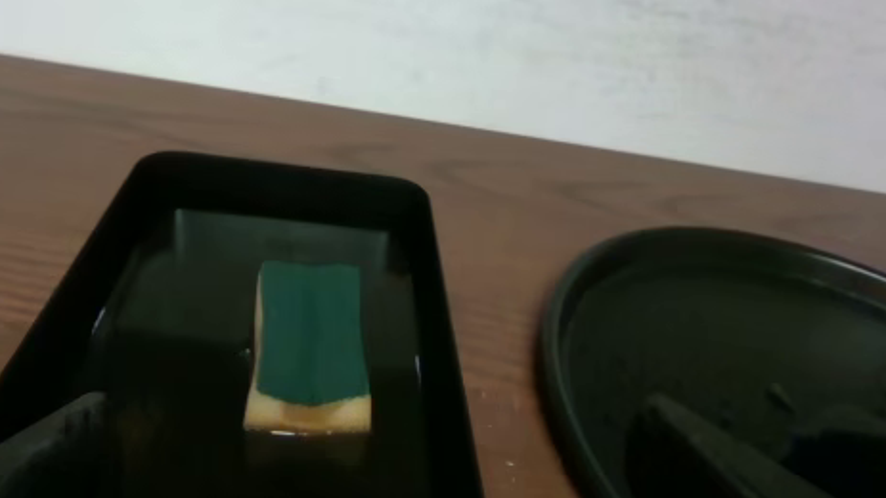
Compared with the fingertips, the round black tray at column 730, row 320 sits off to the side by 8.8 inches right.
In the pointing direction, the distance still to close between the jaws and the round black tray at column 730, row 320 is 9.9 inches.
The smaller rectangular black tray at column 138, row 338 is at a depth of 12.3 inches.
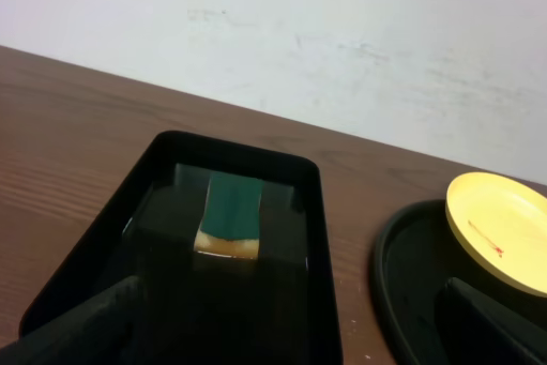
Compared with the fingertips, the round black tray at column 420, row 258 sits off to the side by 5.3 inches right.
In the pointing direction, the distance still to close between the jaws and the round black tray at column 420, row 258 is 8.6 inches.
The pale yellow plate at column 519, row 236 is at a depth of 17.0 inches.
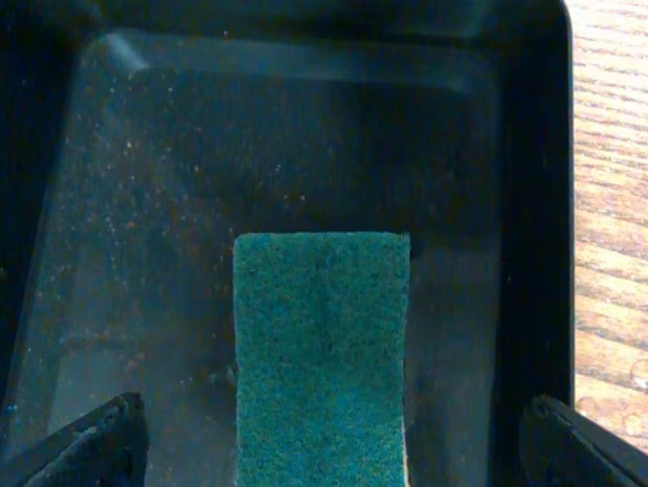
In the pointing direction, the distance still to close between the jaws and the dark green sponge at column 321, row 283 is 2.1 inches.
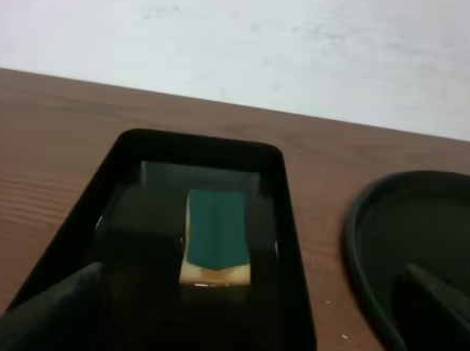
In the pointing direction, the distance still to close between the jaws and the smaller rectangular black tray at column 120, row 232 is 7.1 inches.
